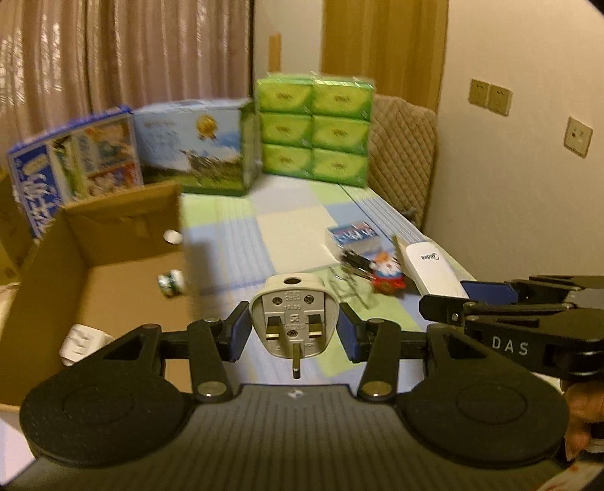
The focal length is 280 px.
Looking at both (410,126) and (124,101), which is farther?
(124,101)

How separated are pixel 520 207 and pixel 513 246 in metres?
0.131

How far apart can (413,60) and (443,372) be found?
100.4 cm

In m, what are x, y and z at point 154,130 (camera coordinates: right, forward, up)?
(-0.308, 0.533, 0.240)

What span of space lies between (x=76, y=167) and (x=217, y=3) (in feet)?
4.077

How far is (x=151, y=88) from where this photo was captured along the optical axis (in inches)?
46.85

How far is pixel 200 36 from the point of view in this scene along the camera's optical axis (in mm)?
1093

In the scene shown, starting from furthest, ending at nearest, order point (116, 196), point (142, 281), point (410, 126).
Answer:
point (410, 126)
point (142, 281)
point (116, 196)

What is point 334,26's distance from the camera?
614mm

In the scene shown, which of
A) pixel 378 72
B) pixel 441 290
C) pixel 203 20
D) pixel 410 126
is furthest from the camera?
pixel 203 20

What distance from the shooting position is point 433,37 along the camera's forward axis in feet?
2.327

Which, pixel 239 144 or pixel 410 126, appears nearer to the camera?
pixel 239 144

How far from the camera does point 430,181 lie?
1.040 meters

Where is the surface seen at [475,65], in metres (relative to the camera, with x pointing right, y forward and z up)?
(0.608, 0.667, 0.587)

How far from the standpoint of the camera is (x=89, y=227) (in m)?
0.364

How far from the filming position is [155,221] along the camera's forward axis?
0.405m

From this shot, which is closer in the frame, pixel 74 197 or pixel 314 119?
pixel 74 197

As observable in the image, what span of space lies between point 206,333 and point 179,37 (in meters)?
1.548

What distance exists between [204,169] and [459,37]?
96.3 centimetres

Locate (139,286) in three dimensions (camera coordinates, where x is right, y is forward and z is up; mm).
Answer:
(-239, 384, -72)

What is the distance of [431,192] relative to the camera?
1.045 metres

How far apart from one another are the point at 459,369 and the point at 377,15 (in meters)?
0.921

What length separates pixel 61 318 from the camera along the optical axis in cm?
27.5
